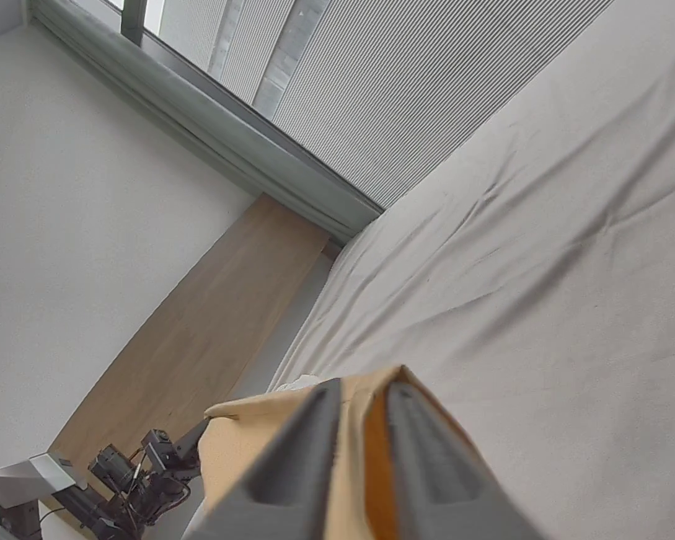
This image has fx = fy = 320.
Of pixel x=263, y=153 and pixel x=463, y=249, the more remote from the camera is pixel x=263, y=153.
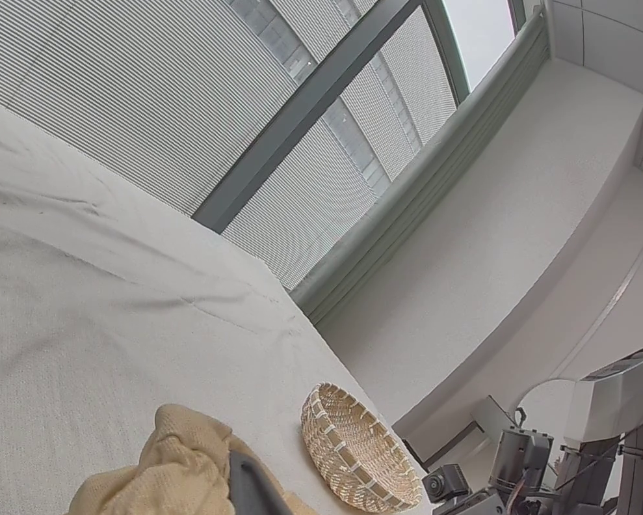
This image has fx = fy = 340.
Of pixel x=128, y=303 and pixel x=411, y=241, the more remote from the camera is pixel x=411, y=241.
